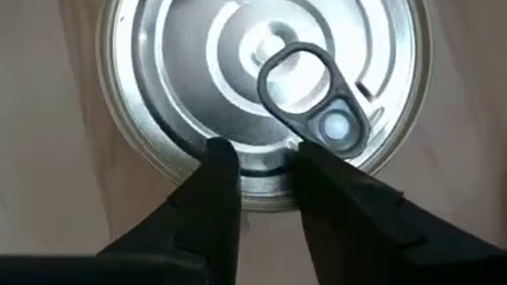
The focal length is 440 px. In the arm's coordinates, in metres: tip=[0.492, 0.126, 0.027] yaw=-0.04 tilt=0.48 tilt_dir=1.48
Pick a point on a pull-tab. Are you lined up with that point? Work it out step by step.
Pull-tab: pixel (311, 101)
Going straight down, the gripper lands at: (271, 164)
Error right in the image ≈ 0.011 m
Error up in the image ≈ 0.015 m
Image right, in the arm's axes = (cos(yaw), sin(yaw)) = (cos(-0.04), sin(-0.04)) = (0.999, -0.040)
Image up, in the arm's axes = (-sin(yaw), cos(yaw)) = (0.040, 0.999)
Move = error right × image right + error up × image up = 0.011 × (0.999, -0.040) + 0.015 × (0.040, 0.999) = (0.012, 0.015) m
New position = tip + move = (0.492, 0.126) + (0.012, 0.015) = (0.504, 0.141) m
Distance to move = √(0.012² + 0.015²) = 0.019 m
Lined up (within 0.02 m)? 0.019 < 0.02, so yes
